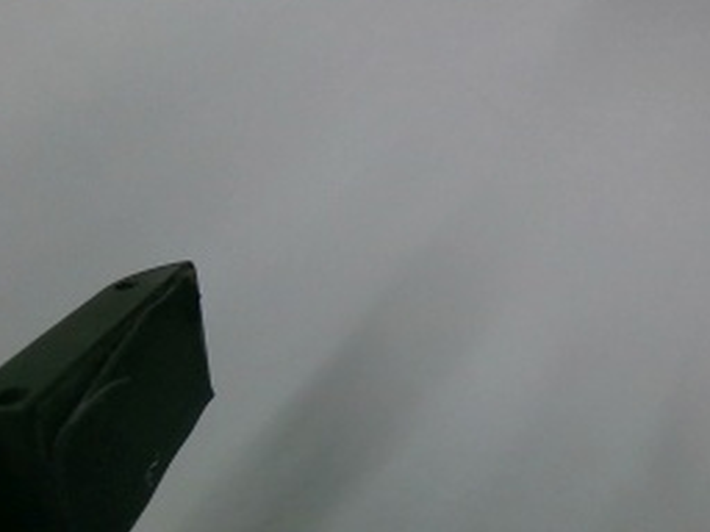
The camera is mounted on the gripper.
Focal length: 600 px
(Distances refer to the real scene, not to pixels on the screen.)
- distance the spot at (456, 466) and the spot at (23, 358)
- 107 mm.
- Pick the nearer of the spot at (558, 247) and the spot at (23, 358).
- The spot at (23, 358).
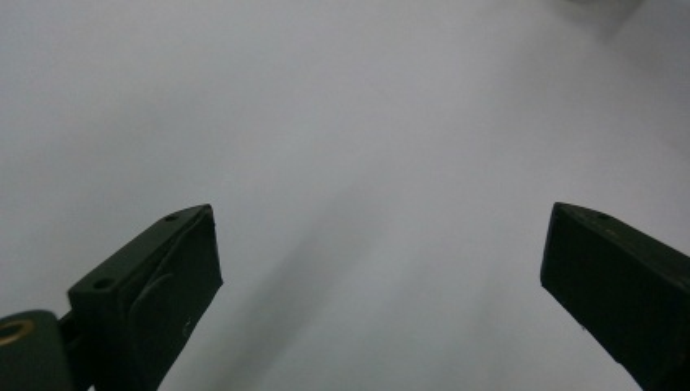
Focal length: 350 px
- distance the spot at (144, 289) and the spot at (498, 212)
- 173 mm.
- Pick the nearer of the spot at (422, 52) and the spot at (316, 325).
- The spot at (316, 325).
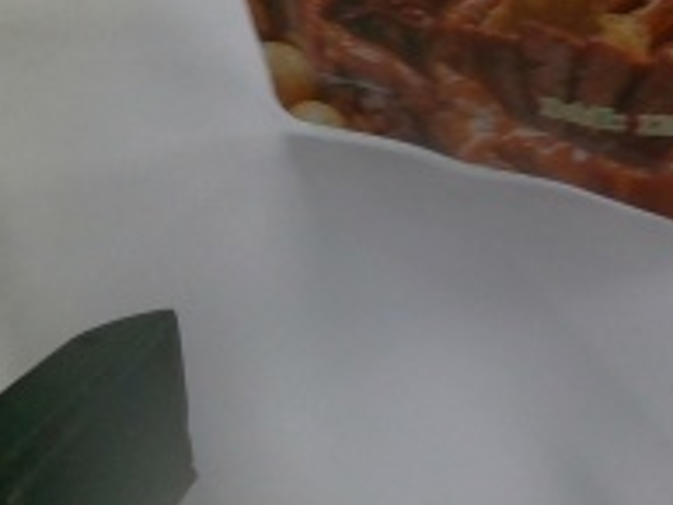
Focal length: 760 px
- distance the spot at (242, 423) and the spot at (357, 451)
- 35 mm.
- Pick the nearer of the spot at (113, 15) and the spot at (242, 423).
- The spot at (242, 423).
